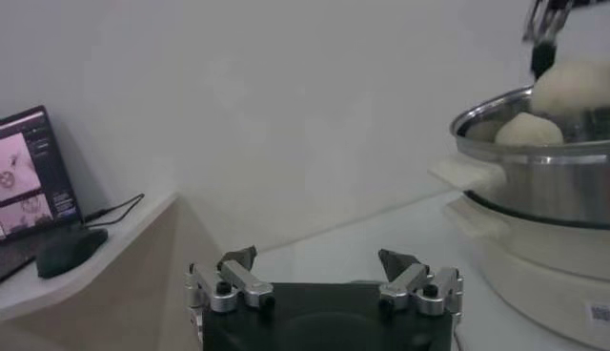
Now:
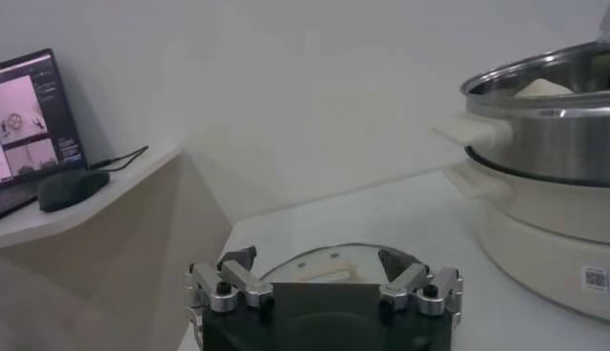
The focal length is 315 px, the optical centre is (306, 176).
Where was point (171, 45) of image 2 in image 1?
[162, 94]
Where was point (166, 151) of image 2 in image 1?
[162, 198]
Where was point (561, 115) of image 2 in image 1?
[548, 162]
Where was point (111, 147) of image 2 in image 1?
[106, 195]
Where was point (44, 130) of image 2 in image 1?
[37, 185]
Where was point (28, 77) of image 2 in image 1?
[20, 135]
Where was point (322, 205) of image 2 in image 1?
[322, 240]
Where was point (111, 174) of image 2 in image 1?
[109, 228]
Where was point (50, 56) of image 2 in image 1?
[43, 113]
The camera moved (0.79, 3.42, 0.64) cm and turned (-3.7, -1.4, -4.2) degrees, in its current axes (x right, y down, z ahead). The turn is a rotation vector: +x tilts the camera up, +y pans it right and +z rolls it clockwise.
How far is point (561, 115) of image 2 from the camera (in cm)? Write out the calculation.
Same point in image 1: (548, 162)
Lens distortion: small
With the camera's turn undone = (548, 162) rotated by (3.7, 1.4, 4.2) degrees = (562, 160)
Disparity in y = 160 - 115 = 45 px
Pixels from centre = 160 - 176 = -16 px
Depth = (focal length × move down - pixels from centre × move ahead) / disparity = (315 × 3.42 - (-16) × 0.64) / 45 = (1077.3 - (-10.24)) / 45 = 1087.54 / 45 = 24.2 cm
